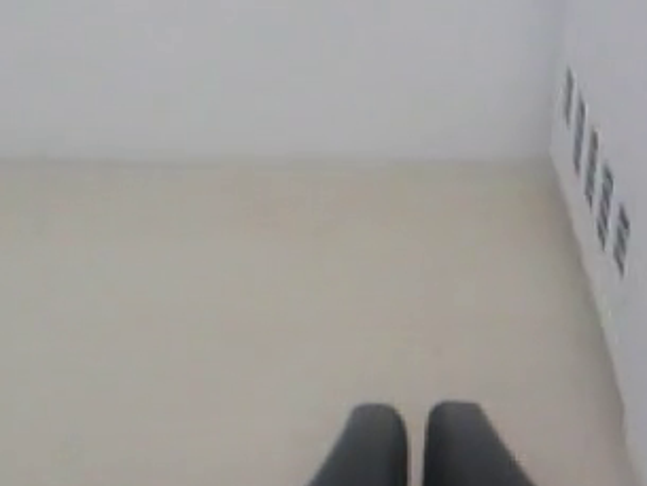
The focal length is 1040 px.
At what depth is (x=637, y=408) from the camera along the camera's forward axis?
0.433m

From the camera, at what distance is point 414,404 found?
0.496m

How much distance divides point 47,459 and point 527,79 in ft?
1.255

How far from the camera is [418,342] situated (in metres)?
0.540

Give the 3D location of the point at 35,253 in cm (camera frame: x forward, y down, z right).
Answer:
(64.0, 0.6, -17.0)

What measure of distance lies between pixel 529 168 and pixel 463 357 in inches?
8.87

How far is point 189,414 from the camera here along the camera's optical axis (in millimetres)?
500

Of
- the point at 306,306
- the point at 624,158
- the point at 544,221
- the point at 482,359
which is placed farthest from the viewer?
the point at 544,221

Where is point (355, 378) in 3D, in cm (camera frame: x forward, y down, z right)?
(51.6, 6.7, 1.6)

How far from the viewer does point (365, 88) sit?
690 mm

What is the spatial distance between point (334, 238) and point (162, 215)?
4.54 inches

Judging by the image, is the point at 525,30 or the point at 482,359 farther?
the point at 525,30

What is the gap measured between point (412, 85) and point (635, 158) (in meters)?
0.262

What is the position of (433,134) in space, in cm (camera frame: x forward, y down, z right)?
(70.5, -7.4, 7.5)

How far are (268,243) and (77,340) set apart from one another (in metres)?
0.133

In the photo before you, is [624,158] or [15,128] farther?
[15,128]

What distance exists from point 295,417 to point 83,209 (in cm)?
25.9

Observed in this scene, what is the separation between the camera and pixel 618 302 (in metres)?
0.482

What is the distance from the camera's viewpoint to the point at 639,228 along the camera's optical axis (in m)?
0.437

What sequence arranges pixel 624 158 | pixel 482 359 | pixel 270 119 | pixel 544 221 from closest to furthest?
pixel 624 158 → pixel 482 359 → pixel 544 221 → pixel 270 119

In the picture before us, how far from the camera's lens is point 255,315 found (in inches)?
22.42

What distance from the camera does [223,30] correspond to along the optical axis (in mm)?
678
